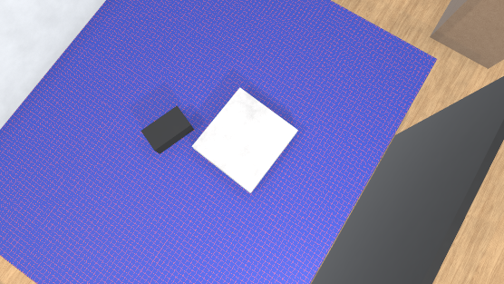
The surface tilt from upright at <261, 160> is 90°.
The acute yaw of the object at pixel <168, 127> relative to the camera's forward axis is 52°.
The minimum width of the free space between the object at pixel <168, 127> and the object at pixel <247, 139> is 37mm.
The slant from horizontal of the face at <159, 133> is 0°.
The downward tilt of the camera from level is 79°.
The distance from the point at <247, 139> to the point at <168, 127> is 217mm.
